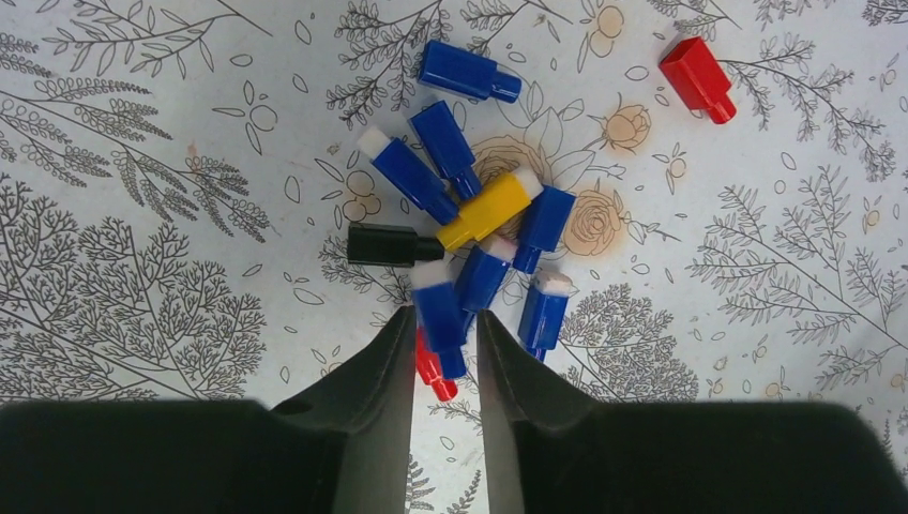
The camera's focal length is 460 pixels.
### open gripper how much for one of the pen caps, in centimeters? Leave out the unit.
1.3

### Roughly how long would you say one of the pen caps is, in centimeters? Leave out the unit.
3.3

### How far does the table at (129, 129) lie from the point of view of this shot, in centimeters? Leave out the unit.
13.9

